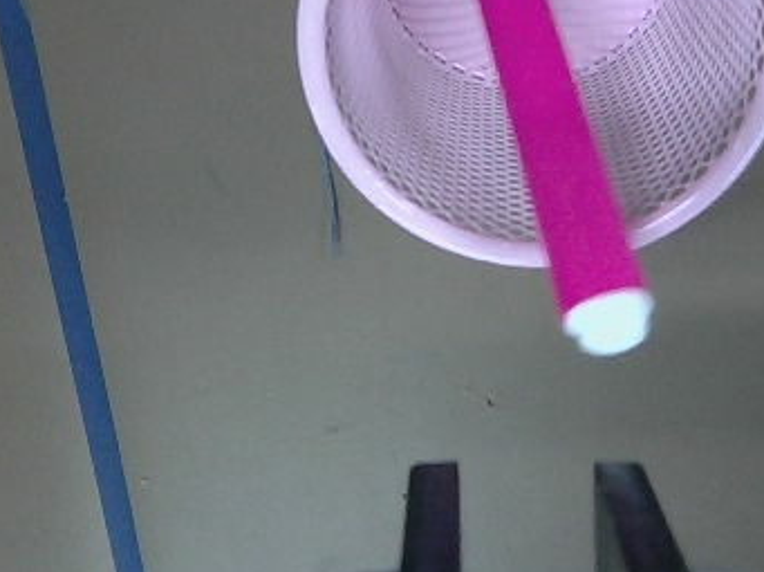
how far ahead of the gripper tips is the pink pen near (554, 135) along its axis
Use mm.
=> 52
